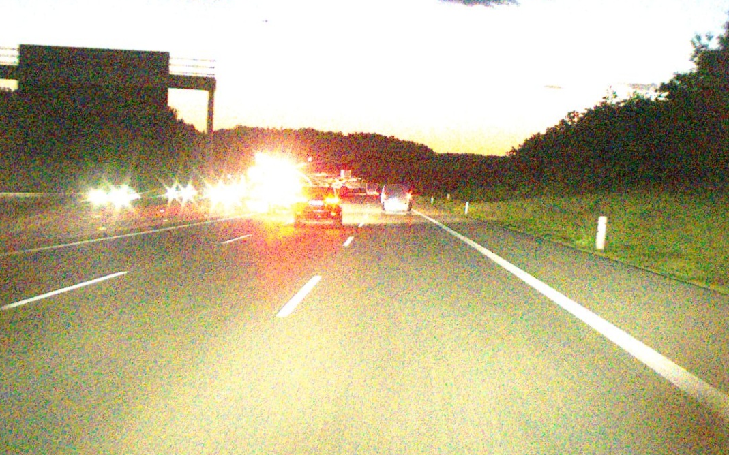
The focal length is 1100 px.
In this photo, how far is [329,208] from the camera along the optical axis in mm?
43619

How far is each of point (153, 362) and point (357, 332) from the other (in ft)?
9.25

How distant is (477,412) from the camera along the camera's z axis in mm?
7625

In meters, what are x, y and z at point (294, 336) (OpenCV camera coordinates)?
(-0.72, 1.08, 11.56)

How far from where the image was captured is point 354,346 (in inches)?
428

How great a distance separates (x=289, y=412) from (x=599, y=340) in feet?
16.5

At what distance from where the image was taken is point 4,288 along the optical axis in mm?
16368

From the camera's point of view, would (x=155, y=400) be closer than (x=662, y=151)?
Yes

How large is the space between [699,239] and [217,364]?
2525cm

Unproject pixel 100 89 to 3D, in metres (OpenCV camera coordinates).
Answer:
(-15.80, -7.90, 66.72)

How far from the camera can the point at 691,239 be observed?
1301 inches

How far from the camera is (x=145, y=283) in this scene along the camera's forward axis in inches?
698

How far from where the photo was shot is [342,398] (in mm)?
8228

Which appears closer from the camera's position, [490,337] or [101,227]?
[490,337]

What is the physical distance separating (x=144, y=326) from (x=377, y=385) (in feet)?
14.3

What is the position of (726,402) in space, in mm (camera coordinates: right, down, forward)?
(2700, 1242, 8124)

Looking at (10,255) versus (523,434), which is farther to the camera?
(10,255)

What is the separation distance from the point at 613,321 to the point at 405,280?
248 inches

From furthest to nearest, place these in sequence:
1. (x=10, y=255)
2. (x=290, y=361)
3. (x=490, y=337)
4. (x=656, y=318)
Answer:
(x=10, y=255), (x=656, y=318), (x=490, y=337), (x=290, y=361)

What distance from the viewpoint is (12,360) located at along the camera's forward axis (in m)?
9.91

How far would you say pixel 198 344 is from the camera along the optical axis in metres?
10.9

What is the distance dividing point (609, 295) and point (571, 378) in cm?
794

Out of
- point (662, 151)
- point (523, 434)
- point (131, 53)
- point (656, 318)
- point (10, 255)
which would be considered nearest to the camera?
point (523, 434)
